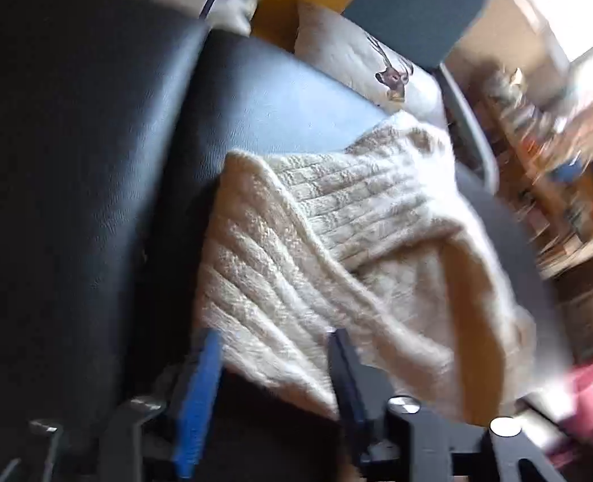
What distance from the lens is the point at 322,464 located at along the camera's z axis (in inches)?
8.83

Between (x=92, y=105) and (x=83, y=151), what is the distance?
5.3cm

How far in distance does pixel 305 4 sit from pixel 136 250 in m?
0.838

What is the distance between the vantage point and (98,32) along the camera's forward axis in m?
0.283

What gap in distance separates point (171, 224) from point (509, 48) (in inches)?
63.35

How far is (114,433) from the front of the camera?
0.204 feet

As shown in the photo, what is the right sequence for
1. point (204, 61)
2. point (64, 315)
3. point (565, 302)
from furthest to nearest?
point (565, 302) > point (204, 61) > point (64, 315)

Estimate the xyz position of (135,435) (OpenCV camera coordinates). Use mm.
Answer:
(-35, 43, 63)

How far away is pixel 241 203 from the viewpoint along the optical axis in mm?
237

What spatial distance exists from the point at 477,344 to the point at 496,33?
144.0cm

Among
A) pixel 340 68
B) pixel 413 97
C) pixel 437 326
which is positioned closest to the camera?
pixel 437 326

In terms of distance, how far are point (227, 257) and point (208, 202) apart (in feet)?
0.237

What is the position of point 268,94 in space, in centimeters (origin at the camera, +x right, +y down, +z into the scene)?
(-3.0, -16.7, 37.6)

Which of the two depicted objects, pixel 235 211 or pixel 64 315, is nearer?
pixel 64 315

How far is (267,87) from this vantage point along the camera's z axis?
380 mm

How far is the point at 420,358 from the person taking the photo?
248 millimetres

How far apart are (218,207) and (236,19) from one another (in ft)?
1.916

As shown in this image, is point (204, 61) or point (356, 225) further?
point (204, 61)

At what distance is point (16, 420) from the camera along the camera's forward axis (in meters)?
0.130

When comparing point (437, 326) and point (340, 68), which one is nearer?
point (437, 326)

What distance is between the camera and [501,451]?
6.1 cm

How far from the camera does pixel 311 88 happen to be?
43.4 cm

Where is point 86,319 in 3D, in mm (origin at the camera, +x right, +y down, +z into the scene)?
(-127, 48, 182)
